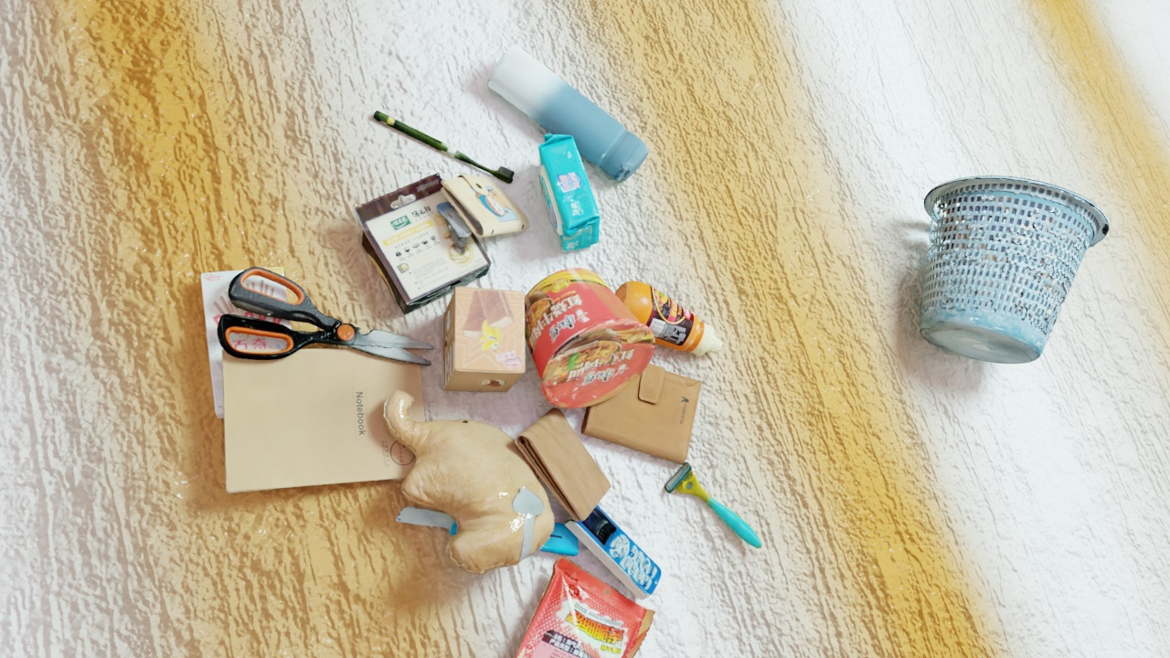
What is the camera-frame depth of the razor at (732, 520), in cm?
99.0
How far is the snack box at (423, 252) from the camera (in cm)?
96.9
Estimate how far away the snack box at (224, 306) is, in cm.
89.7
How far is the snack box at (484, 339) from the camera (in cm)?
93.5
